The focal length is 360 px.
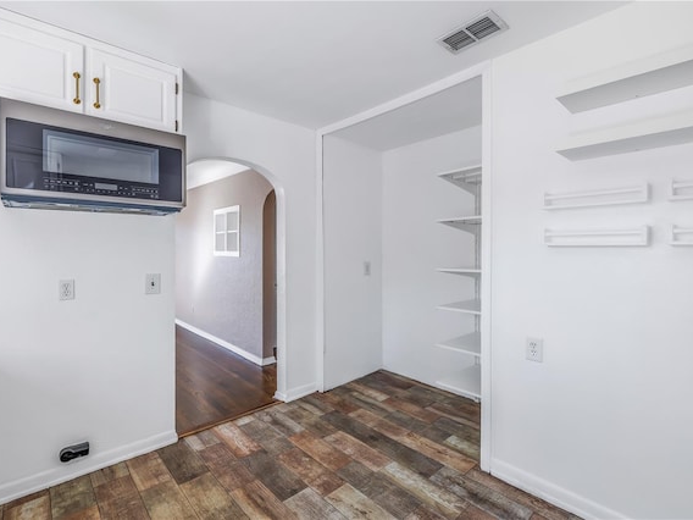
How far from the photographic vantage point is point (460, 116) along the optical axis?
291 cm

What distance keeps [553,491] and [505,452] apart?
279 millimetres

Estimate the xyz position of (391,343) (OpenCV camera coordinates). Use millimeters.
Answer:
(487, 911, 3926)

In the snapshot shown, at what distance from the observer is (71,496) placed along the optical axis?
1.95 metres

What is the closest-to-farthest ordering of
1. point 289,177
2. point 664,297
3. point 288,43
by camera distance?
1. point 664,297
2. point 288,43
3. point 289,177

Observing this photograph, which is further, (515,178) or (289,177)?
(289,177)

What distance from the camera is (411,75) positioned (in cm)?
231

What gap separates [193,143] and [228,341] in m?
3.16

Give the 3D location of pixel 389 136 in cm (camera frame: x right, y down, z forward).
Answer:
(41, -117, 340)

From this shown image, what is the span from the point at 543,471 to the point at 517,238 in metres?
1.28

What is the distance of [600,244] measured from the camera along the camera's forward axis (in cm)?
171

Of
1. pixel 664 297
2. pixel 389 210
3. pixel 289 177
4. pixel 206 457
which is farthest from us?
pixel 389 210

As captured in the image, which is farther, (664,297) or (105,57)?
(105,57)

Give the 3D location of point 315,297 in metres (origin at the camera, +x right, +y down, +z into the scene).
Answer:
(-0.29, 0.35, 3.42)

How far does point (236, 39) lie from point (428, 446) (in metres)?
2.75

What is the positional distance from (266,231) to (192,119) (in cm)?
194

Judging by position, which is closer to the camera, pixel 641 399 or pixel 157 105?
pixel 641 399

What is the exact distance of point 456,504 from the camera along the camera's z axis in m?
1.89

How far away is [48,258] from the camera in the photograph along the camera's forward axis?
2013mm

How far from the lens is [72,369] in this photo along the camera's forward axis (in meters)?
2.09

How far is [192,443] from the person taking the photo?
2.48m

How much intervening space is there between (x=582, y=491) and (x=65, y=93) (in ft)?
10.8

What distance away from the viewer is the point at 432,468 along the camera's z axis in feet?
7.24
